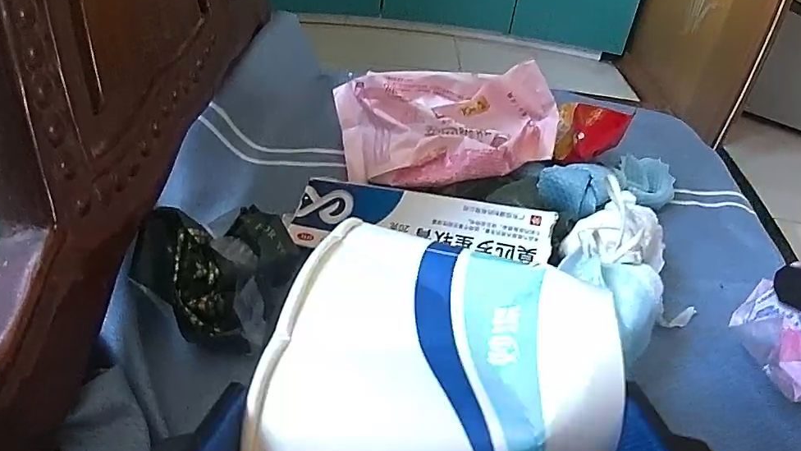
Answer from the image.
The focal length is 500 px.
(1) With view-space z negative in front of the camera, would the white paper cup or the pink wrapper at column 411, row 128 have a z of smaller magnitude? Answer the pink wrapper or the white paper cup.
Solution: the white paper cup
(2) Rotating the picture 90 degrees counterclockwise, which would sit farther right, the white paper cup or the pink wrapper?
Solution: the white paper cup
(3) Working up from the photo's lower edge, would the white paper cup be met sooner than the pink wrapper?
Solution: yes
